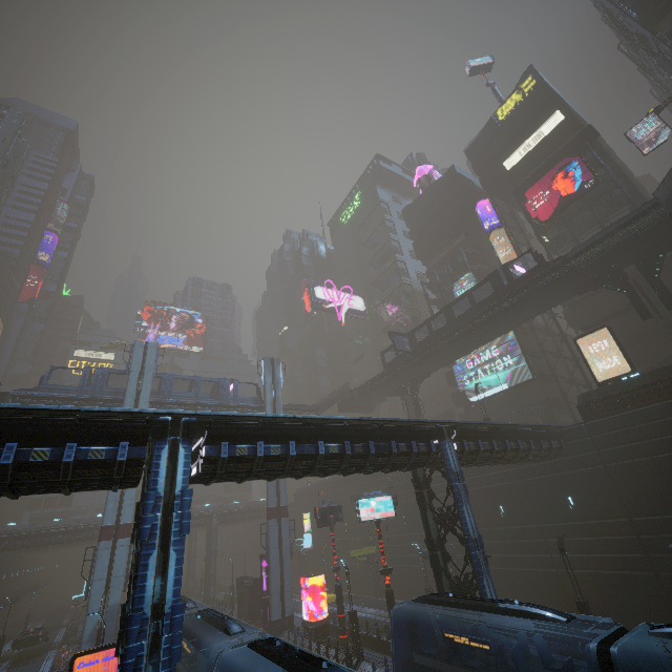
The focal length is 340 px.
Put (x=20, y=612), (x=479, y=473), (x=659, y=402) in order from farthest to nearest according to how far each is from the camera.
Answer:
(x=20, y=612)
(x=479, y=473)
(x=659, y=402)

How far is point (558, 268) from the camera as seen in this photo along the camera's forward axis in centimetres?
2778

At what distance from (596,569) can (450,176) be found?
169 ft

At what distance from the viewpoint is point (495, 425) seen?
69.8 ft

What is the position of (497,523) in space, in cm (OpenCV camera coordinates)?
(1356, 1577, 2827)

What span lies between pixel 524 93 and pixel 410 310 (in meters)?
35.3

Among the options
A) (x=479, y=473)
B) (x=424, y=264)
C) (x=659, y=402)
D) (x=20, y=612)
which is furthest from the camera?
(x=20, y=612)

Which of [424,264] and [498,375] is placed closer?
[498,375]

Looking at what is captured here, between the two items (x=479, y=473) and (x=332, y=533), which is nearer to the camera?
(x=332, y=533)

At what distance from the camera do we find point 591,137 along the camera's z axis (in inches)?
1446

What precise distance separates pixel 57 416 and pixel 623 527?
3048cm

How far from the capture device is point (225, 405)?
37.7 meters

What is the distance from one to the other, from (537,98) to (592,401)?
40261 millimetres

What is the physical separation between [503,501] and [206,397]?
30658 millimetres

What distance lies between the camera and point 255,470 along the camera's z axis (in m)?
12.8

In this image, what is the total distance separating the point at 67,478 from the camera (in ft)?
32.4

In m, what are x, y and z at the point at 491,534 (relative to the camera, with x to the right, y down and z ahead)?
(13.12, 16.75, 28.28)

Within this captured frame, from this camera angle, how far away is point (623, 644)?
321 inches

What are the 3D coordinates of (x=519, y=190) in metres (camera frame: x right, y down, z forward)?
(23.09, -18.33, 42.34)

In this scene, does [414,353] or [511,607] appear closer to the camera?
[511,607]

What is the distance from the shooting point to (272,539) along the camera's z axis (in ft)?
108

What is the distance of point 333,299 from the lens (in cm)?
7138

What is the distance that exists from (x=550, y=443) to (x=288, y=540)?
84.1ft
